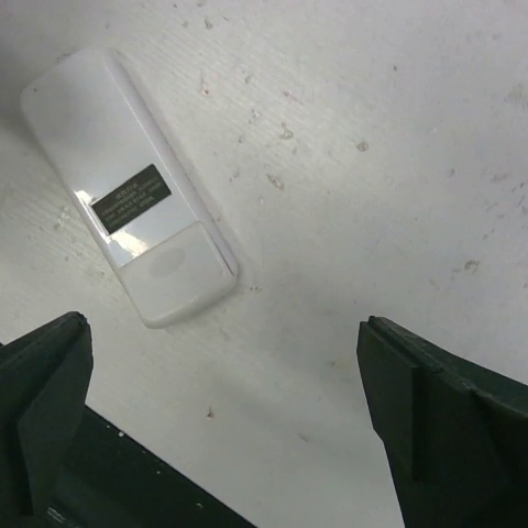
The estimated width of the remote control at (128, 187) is 5 cm.
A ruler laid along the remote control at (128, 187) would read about 14 cm.
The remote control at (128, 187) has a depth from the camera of 23 cm.
